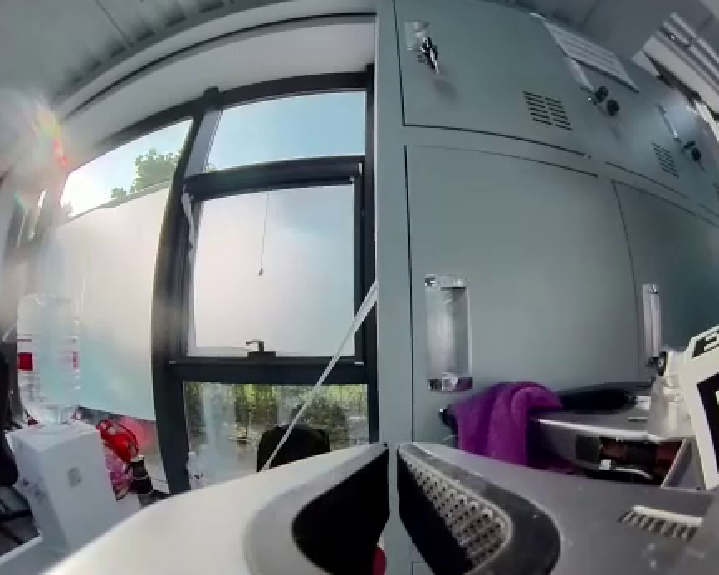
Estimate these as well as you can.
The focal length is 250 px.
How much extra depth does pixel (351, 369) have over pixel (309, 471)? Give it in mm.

804 mm

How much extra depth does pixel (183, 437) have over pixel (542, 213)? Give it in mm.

674 mm

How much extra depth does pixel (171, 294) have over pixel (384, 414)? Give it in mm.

791 mm

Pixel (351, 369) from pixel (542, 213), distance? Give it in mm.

788 mm

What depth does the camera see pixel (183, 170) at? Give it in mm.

1092 mm

